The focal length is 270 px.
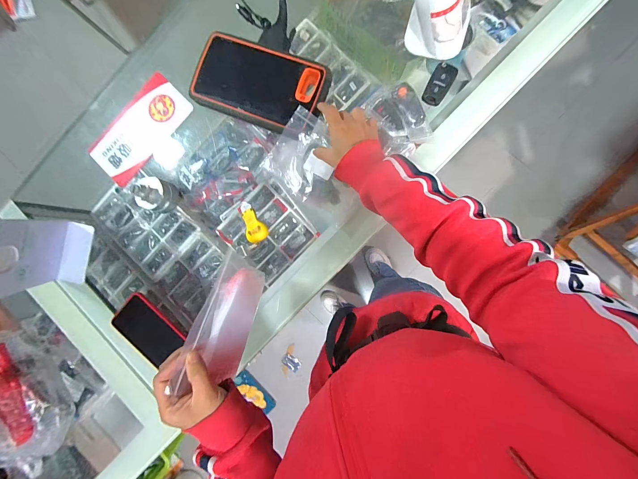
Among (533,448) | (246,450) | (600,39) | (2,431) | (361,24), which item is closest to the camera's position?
(533,448)

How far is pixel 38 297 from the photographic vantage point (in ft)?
1.674

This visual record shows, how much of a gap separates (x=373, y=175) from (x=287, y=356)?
3.870 feet

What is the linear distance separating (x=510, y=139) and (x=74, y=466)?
189.2 cm

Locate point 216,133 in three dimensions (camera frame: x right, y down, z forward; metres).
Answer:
(-0.267, -0.277, 0.710)

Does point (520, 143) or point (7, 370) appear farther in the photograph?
point (520, 143)

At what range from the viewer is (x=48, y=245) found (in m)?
0.464

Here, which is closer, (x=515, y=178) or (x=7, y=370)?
(x=7, y=370)

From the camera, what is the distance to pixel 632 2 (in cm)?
110.4

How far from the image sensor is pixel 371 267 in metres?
1.226

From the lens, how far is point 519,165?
4.013 feet

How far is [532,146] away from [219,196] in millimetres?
1325

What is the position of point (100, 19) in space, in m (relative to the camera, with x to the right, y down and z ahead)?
(-1.261, -1.266, 1.574)

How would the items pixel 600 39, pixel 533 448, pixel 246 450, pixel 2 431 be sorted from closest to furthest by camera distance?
pixel 533 448 < pixel 246 450 < pixel 2 431 < pixel 600 39

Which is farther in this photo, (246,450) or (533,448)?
(246,450)

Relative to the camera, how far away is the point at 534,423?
14.5 cm

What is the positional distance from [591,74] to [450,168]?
63.8cm

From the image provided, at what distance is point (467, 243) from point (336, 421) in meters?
0.218

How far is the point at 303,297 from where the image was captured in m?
0.466

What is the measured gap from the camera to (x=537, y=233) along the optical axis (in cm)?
119.9

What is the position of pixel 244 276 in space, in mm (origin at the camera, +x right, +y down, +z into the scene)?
(-100, 50, 363)

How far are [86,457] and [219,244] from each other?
0.699 metres

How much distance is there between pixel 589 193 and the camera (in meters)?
1.145
